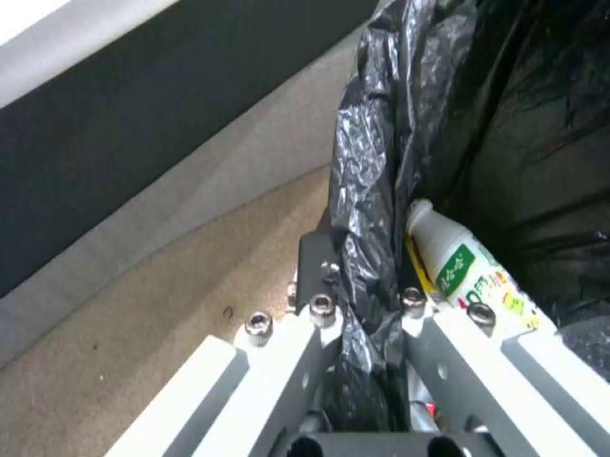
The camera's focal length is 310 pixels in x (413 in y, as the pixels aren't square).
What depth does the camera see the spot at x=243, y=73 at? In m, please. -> About 0.316 meters
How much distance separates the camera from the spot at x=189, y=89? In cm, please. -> About 28.4 centimeters
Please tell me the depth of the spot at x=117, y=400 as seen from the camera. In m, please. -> About 0.448 meters
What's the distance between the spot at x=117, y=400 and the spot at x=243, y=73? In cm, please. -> About 39.7 centimeters
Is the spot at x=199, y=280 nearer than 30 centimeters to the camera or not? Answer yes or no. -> No
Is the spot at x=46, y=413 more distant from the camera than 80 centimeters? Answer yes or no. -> No
